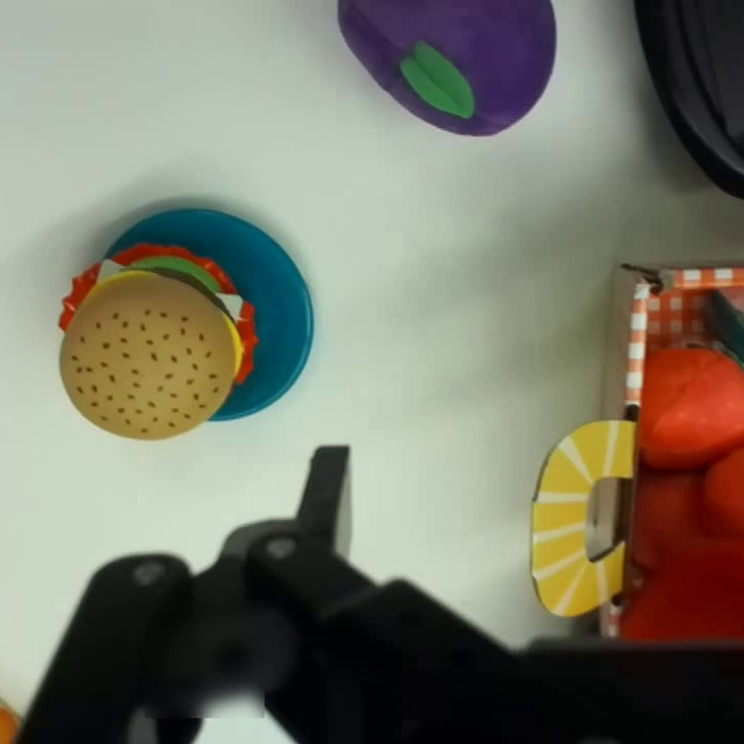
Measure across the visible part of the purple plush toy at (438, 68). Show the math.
Actual span ≈ 6.8 cm
Edge pixels: (366, 68), (552, 68)
Span in pixels = 552 - 366 = 186 px
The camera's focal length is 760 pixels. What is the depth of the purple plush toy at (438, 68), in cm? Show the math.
Distance = focal length · actual span / span in pixels = 760 · 6.8 / 186 = 27.8 cm
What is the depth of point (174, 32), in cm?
31.0
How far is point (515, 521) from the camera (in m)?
0.406
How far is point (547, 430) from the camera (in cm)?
38.7
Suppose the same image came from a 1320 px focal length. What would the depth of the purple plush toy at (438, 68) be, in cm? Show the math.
Distance = focal length · actual span / span in pixels = 1320 · 6.8 / 186 = 48.3 cm
